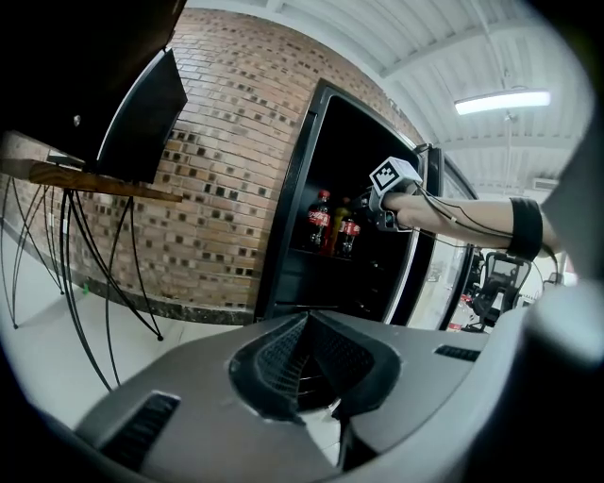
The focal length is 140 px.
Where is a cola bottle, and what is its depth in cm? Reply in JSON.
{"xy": [319, 213], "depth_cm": 34.6}
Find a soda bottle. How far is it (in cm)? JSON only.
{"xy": [349, 230], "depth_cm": 39.3}
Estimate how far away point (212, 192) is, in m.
0.663
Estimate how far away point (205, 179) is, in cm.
63.5
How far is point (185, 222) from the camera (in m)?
0.629
